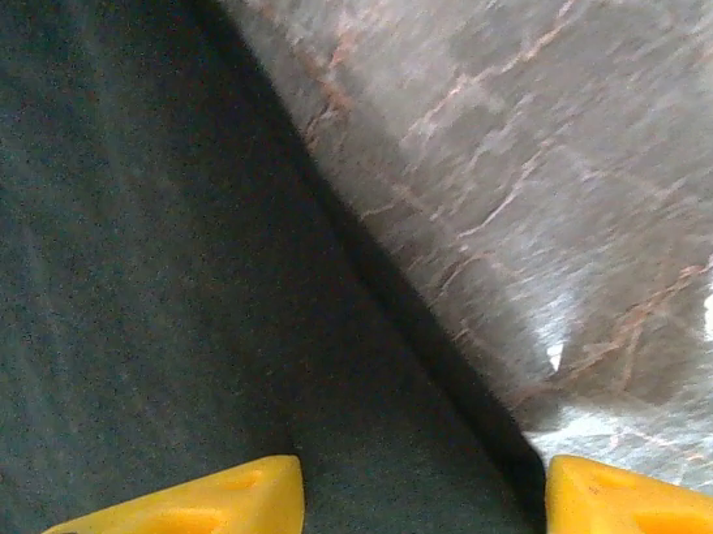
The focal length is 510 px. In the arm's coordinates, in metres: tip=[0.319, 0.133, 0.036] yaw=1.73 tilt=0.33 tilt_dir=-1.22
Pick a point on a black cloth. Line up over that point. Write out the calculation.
Black cloth: at (206, 321)
Spot straight below the gripper: (445, 426)
Error right in the picture ≈ -0.053 m
Error up in the picture ≈ 0.017 m
Picture right, in the arm's axes = (cos(yaw), sin(yaw)) = (cos(1.73), sin(1.73)) = (-0.159, 0.987)
Picture up, in the arm's axes = (-sin(yaw), cos(yaw)) = (-0.987, -0.159)
Move = error right × picture right + error up × picture up = -0.053 × (-0.159, 0.987) + 0.017 × (-0.987, -0.159) = (-0.008, -0.055) m
Target = tip + move = (0.319, 0.133) + (-0.008, -0.055) = (0.311, 0.078) m
Length of the move = √((-0.008)² + (-0.055)²) = 0.056 m
Lined up to begin with (within 0.02 m)? 0.056 ≥ 0.02, so no
